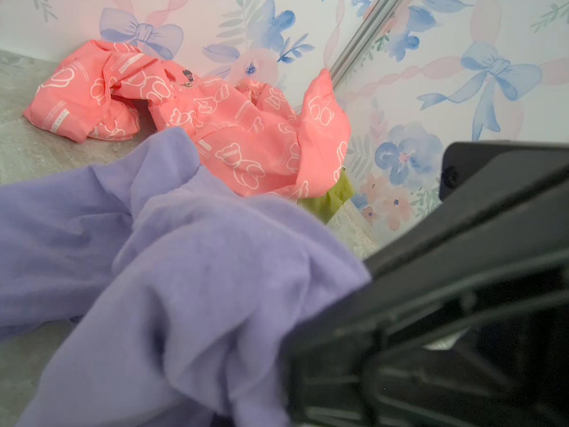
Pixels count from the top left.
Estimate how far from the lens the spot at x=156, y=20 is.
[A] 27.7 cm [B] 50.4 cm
B
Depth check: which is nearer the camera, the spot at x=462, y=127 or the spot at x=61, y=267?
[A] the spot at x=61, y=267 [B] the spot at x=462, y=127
A
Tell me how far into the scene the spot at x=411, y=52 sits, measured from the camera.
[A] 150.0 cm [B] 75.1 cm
B
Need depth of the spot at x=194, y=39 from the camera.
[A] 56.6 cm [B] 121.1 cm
A
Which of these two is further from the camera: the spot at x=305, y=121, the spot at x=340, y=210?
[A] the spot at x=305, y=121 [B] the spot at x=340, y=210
B
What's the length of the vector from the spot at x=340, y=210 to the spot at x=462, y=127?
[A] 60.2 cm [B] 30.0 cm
B
